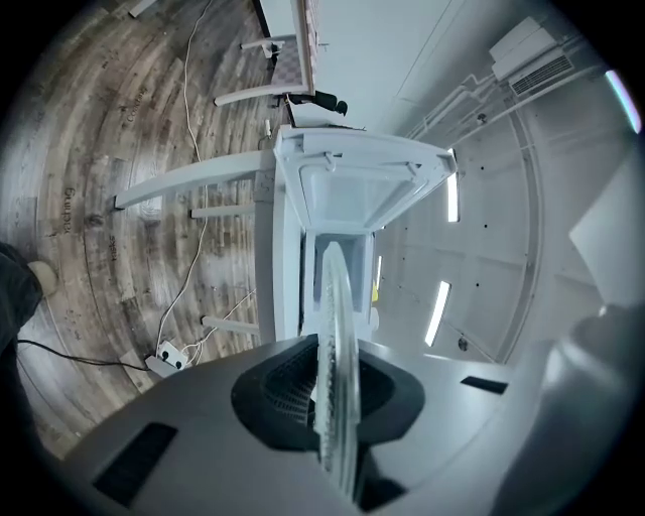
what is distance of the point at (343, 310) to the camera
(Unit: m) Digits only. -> 0.09
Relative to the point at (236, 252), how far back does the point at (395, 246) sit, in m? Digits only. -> 3.42
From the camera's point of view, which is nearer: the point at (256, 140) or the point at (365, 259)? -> point at (365, 259)
